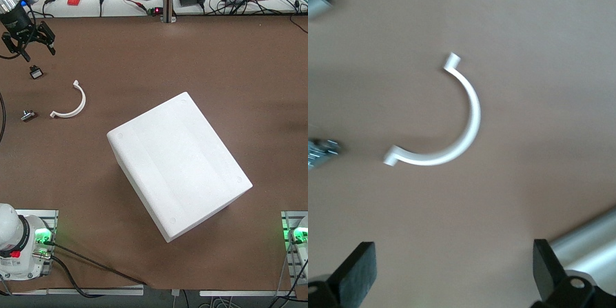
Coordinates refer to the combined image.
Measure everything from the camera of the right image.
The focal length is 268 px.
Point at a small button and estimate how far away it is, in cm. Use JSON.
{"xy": [315, 153], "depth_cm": 38.7}
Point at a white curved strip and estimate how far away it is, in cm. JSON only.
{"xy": [472, 125], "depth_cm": 42.3}
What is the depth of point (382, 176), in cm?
43.9
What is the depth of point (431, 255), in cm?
52.1
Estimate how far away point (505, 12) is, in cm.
38.4
